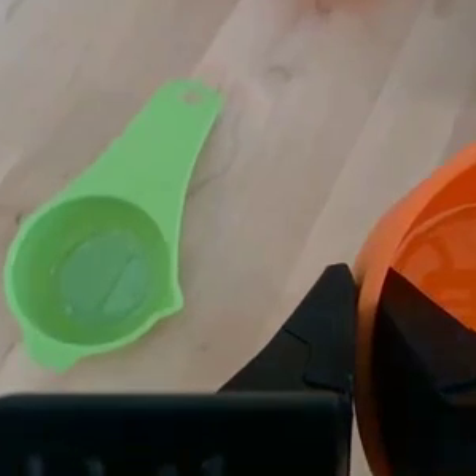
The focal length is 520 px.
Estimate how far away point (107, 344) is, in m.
0.197
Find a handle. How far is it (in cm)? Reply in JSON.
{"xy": [142, 171], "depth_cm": 22.1}
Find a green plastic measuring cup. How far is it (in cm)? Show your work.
Location: (89, 271)
Edges: (78, 177), (177, 279)
Size in the image = √((177 - 78)² + (279 - 177)²) = 142 px
Physical size ≈ 5.9 cm
Distance from the camera = focal length × physical size / size in the image = 520 × 5.9 / 142 = 21.6 cm
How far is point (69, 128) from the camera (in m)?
0.250
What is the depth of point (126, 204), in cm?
21.6
